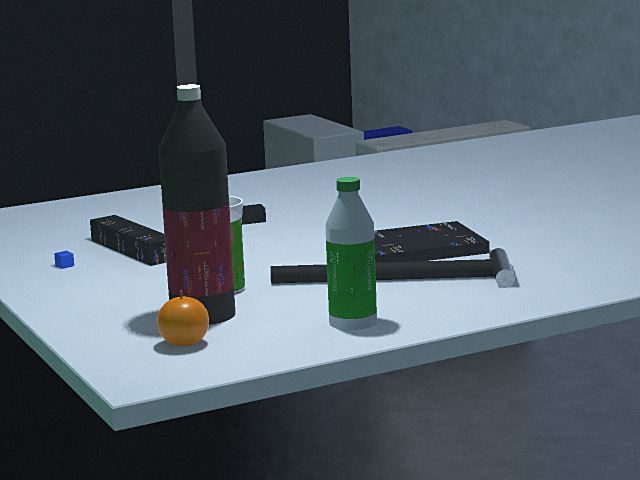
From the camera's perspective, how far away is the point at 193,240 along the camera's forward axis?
1.960 m

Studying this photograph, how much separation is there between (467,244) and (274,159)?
280.5 centimetres

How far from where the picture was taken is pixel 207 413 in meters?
3.488

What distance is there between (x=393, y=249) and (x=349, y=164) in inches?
26.79

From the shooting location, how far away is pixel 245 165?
18.576 ft

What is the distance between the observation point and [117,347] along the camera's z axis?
6.297ft

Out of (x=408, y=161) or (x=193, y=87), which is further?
(x=408, y=161)

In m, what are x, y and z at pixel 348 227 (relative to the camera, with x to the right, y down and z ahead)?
(0.036, -0.016, 1.913)

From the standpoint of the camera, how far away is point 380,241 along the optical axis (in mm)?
2288

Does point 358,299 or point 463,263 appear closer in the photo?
point 358,299

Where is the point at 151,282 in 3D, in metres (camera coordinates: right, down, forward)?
(-0.245, 0.062, 2.191)

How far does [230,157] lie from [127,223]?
126.78 inches

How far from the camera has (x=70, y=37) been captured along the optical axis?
193.78 inches

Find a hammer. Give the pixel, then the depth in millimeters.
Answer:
(411, 270), 2139 millimeters

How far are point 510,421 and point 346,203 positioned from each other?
1568 millimetres

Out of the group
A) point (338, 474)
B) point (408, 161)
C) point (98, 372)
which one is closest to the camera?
point (98, 372)

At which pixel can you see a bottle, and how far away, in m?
[197, 208], 1.949 m

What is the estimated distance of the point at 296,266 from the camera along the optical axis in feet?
7.056

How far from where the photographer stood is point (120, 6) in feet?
16.635
